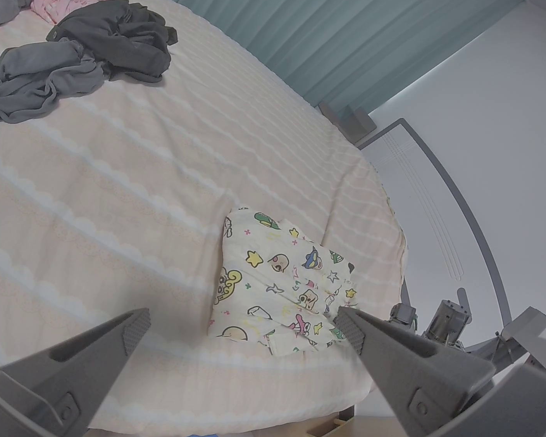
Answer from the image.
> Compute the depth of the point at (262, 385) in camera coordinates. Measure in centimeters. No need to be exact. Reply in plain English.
The depth is 23 centimeters.
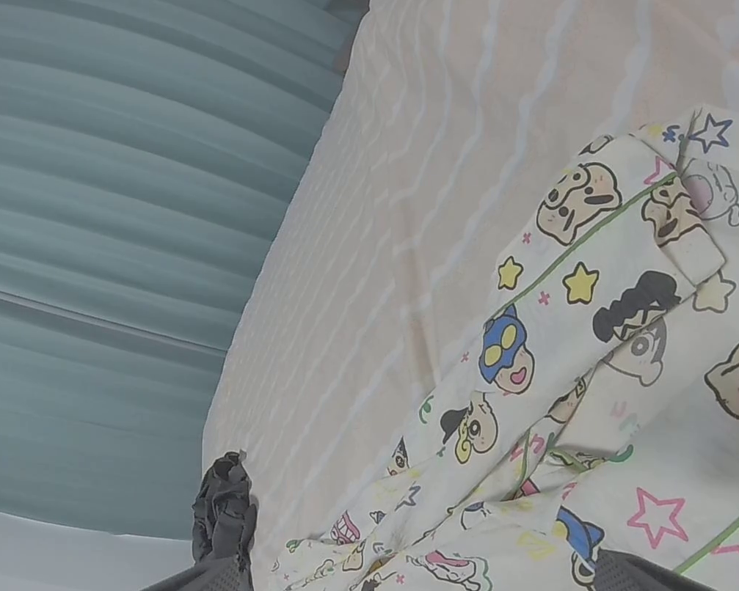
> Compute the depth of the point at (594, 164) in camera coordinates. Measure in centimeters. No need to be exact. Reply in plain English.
The depth is 20 centimeters.
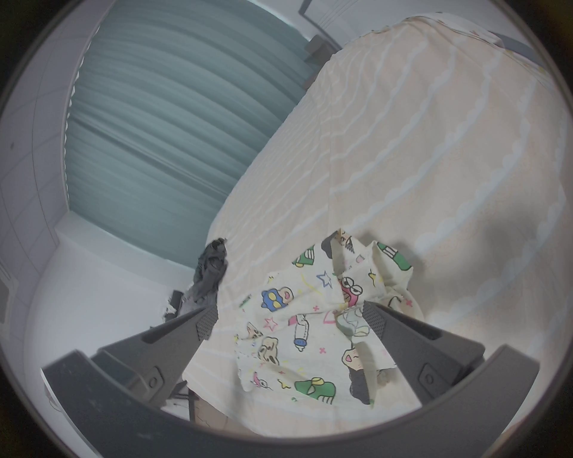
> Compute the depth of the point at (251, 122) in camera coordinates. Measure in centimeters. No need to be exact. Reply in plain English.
The depth is 123 centimeters.
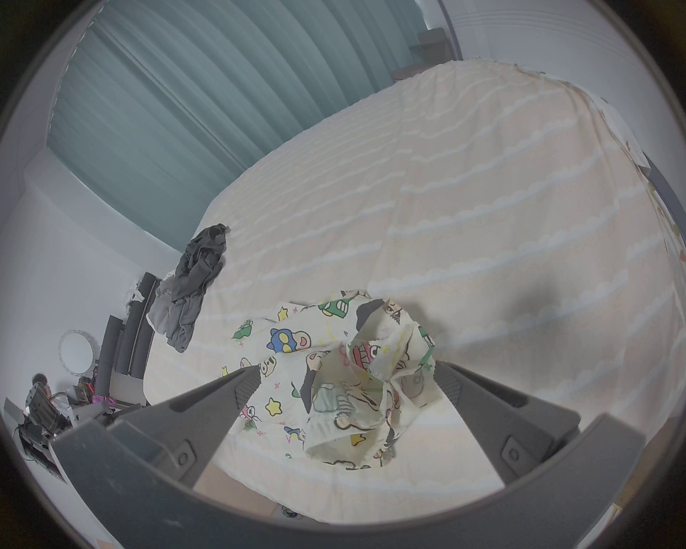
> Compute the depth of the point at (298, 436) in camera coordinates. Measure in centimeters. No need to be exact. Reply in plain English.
The depth is 17 centimeters.
